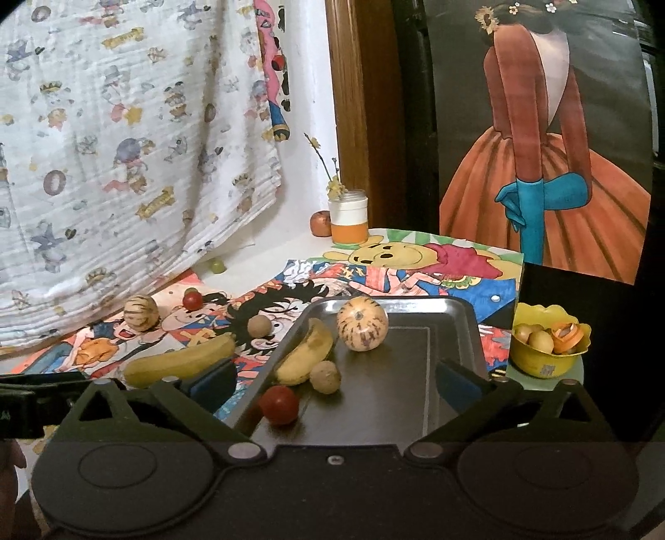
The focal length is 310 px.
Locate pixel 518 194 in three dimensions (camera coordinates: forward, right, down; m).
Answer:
(0.656, 0.457, -0.230)

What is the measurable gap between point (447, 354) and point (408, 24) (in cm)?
85.5

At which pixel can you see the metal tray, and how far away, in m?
(449, 332), 0.316 m

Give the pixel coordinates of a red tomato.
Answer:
(279, 405)

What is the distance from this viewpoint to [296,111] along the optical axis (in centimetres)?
63.2

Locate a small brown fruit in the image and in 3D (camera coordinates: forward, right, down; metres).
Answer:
[325,376], at (0.254, -0.009, 0.076)

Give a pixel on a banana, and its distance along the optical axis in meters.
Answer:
[306, 357], 0.276 meters

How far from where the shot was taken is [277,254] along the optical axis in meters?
0.624

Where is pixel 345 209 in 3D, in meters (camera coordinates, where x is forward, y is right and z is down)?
(0.605, 0.019, -0.154)

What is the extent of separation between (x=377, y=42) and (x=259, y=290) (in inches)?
25.95

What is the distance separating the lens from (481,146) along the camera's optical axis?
664 millimetres

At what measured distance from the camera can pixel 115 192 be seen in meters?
0.345

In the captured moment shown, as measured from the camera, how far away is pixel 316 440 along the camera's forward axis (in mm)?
216

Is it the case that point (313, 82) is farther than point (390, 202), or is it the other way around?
point (390, 202)

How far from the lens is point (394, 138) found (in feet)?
2.384

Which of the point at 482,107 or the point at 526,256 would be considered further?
the point at 526,256

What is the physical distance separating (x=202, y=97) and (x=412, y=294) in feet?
1.503

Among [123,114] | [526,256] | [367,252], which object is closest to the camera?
[123,114]

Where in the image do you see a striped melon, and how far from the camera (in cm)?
(141, 313), 35.8 cm

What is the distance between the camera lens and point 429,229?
0.854 meters

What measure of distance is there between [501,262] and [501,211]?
28.8 centimetres

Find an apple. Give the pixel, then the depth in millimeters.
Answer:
(321, 222), 689 millimeters

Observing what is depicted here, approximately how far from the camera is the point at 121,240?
37.1 centimetres
